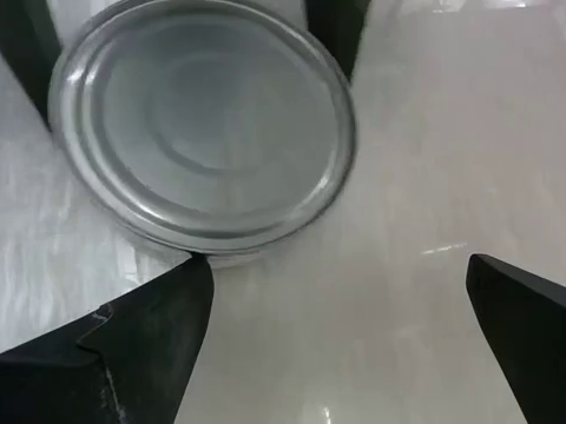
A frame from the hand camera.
Of the spot at pixel (140,337) and the spot at pixel (454,369), the shallower in depth is the spot at pixel (140,337).
When the spot at pixel (413,377) and the spot at pixel (526,356) are compared by distance to the camera, the closer is the spot at pixel (526,356).
In camera coordinates, the spot at pixel (283,401) has a depth of 0.137 meters.
The z-distance from the camera to the spot at pixel (98,275) is 0.142 meters.
The real-world distance between the spot at pixel (283,401) and the spot at pixel (526,356) is approximately 0.087 meters.
